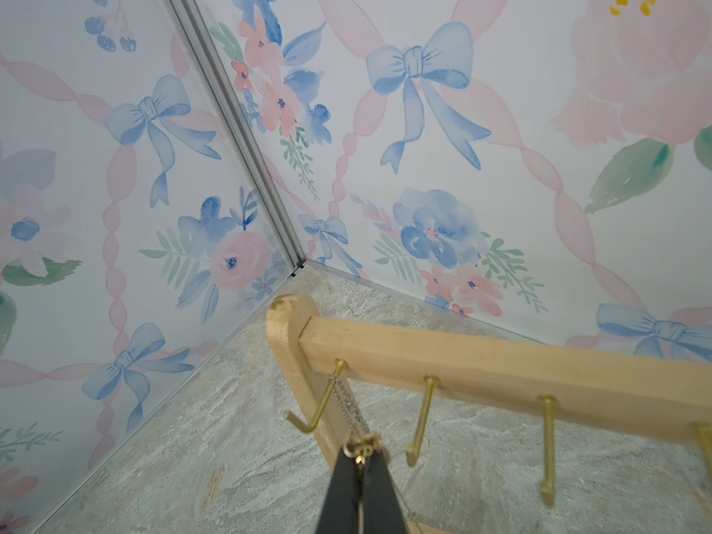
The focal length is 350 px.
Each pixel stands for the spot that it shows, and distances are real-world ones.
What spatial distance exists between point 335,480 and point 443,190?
17.78 inches

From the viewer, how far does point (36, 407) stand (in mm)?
561

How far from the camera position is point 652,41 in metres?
0.274

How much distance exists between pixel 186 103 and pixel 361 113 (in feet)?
1.093

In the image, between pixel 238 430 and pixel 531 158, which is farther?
pixel 238 430

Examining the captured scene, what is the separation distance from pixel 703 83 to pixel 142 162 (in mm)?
707

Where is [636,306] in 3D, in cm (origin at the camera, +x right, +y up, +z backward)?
(33.5, -4.3, -41.0)

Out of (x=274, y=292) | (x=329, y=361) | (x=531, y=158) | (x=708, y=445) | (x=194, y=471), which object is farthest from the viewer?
(x=274, y=292)

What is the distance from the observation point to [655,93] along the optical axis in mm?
290

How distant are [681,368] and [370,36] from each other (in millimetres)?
438

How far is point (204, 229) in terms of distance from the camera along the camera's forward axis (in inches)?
27.48

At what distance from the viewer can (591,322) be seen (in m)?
0.461

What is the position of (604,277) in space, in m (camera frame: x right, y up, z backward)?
(0.299, -0.012, -0.413)

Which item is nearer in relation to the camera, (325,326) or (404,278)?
(325,326)

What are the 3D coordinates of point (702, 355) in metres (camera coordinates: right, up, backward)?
(0.398, -0.095, -0.393)

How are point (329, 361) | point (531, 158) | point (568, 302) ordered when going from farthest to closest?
point (568, 302), point (531, 158), point (329, 361)

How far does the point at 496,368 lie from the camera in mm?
122

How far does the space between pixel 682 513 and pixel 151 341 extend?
0.788 meters

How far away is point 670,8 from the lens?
0.258m

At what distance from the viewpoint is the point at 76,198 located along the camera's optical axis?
536 millimetres

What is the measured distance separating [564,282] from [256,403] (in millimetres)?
493

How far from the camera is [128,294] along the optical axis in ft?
2.038

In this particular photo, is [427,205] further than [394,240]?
No
